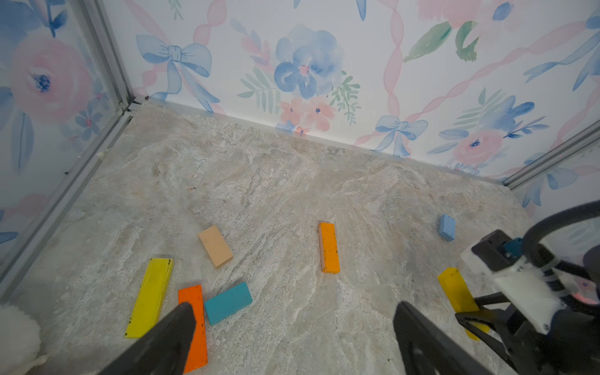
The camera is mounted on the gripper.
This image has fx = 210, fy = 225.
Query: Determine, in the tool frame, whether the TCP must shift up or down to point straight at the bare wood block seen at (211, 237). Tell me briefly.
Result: Shift down.
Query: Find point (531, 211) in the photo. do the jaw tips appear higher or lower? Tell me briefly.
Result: The jaw tips are lower in the photo.
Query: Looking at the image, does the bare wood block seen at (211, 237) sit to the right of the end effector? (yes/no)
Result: No.
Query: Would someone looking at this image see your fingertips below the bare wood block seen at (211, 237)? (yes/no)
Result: Yes.
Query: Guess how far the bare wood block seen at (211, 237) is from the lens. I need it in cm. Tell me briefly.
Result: About 33.0 centimeters.
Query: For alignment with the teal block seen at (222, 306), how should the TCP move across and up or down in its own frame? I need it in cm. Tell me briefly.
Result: Go 10.0 centimeters to the left and 17.3 centimeters down.
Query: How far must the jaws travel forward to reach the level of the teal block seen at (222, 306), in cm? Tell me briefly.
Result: 12.5 centimeters in the pointing direction.
